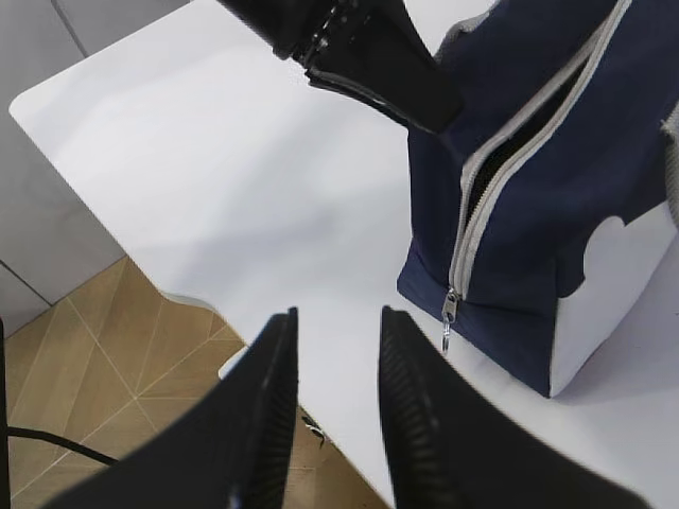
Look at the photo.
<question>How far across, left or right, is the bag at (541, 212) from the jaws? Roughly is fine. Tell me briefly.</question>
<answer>Estimate: 97 mm right.</answer>
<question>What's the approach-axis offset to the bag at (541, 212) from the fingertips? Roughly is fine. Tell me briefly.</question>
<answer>I'd say 122 mm.</answer>
